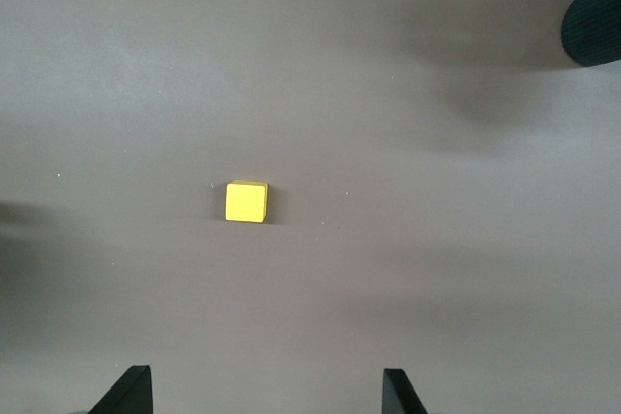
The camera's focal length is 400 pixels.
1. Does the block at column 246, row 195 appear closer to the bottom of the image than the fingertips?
no
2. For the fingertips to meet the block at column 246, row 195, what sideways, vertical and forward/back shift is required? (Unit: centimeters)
left by 5.2, then up by 7.0, then forward by 36.4
